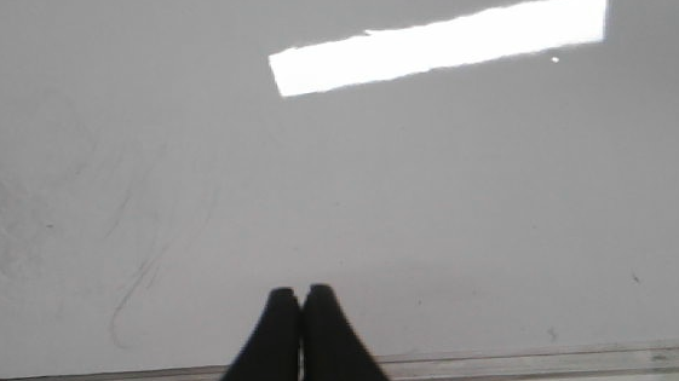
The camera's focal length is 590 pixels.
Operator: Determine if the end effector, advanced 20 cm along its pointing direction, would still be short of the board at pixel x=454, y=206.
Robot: No
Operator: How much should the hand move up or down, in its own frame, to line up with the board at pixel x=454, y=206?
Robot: Down 3.1 cm
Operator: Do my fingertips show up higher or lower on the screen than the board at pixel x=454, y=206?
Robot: Lower
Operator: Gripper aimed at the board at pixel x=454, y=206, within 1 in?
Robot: No
